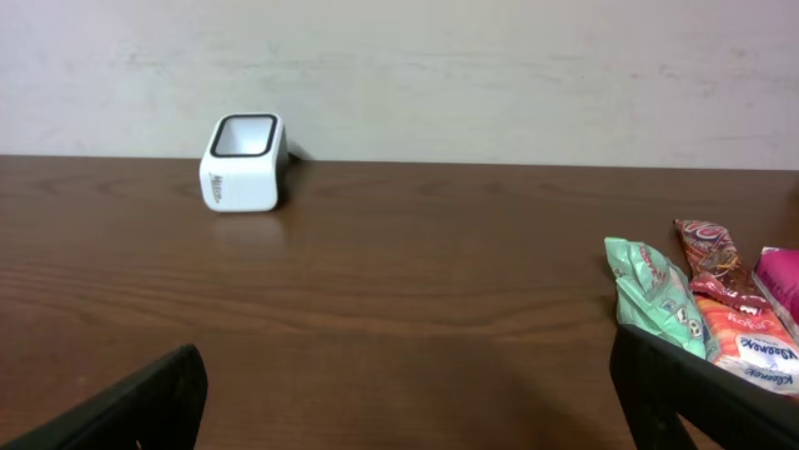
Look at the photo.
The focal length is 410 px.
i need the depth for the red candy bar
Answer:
around 31.9 cm
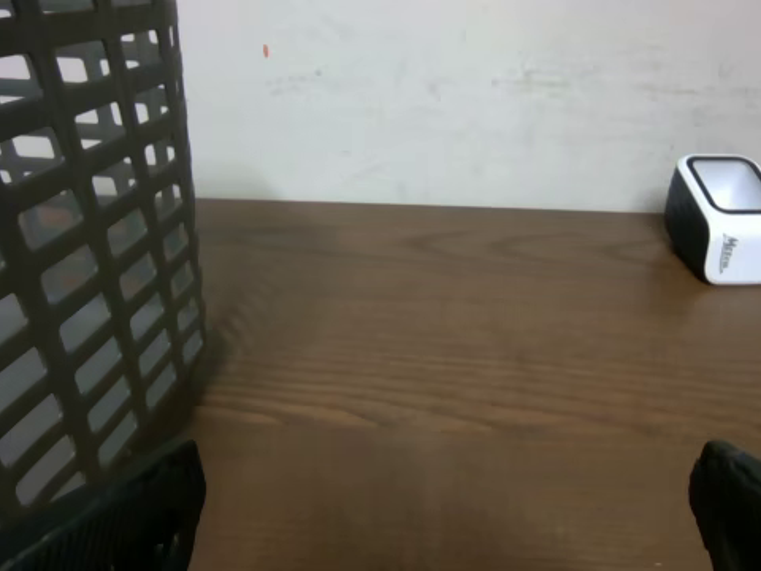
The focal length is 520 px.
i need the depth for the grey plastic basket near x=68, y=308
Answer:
around 19.4 cm
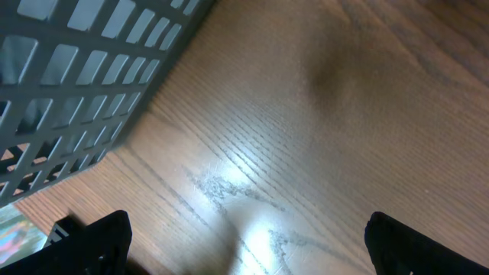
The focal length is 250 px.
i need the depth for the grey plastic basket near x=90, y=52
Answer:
around 14.5 cm
